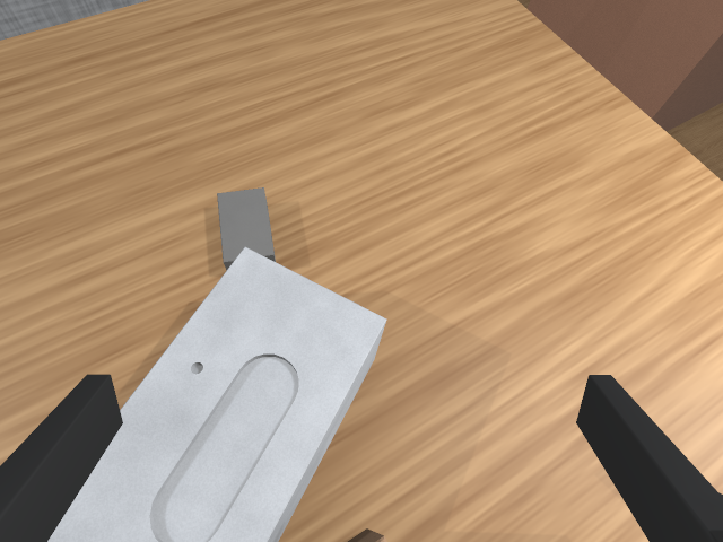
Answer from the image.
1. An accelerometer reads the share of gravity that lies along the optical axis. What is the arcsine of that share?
62 degrees
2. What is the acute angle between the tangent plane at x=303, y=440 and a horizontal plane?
0 degrees
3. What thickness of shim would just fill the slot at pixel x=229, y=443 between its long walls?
0.028m
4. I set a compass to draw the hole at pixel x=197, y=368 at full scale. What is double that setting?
0.005m
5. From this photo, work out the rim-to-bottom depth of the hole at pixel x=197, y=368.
0.005m
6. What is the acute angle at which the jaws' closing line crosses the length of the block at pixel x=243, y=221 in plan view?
78 degrees
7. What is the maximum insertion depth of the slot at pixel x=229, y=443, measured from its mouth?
0.004m
